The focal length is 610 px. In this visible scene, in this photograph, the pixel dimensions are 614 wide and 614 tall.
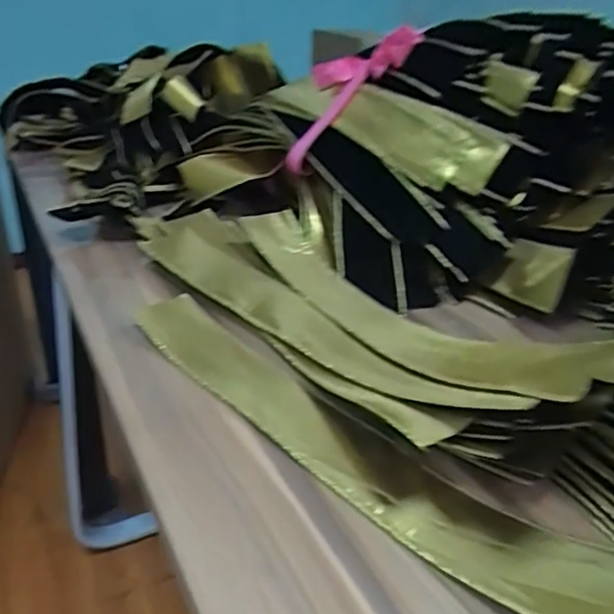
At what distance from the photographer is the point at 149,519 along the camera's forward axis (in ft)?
4.384

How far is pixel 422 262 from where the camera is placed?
2.030ft

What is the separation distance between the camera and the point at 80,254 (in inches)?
29.44

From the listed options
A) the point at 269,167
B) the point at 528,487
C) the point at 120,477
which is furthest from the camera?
the point at 120,477

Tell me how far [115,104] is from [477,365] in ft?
2.654

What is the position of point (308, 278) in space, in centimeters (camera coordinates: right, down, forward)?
(0.1, -2.8, 61.9)

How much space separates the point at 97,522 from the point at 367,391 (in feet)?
3.569

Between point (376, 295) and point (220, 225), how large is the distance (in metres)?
0.221

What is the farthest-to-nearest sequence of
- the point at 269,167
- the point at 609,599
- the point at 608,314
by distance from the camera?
the point at 269,167 → the point at 608,314 → the point at 609,599

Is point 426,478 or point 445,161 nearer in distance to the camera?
point 426,478

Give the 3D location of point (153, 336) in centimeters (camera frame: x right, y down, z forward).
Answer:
(-13.5, 2.5, 53.5)

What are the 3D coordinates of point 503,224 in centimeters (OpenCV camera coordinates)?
(20.1, -8.4, 62.3)

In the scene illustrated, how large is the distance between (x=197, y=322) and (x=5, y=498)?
1307 mm

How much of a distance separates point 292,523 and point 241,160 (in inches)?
22.23

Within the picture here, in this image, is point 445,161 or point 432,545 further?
point 445,161

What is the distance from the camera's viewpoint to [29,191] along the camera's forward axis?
3.551 feet

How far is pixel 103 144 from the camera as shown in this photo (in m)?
0.977

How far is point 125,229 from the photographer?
0.767m

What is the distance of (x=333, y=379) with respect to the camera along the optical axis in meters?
0.461

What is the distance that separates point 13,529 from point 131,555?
0.417 m

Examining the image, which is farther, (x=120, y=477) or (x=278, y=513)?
(x=120, y=477)

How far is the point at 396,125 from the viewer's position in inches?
26.49

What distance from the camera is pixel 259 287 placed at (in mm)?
578
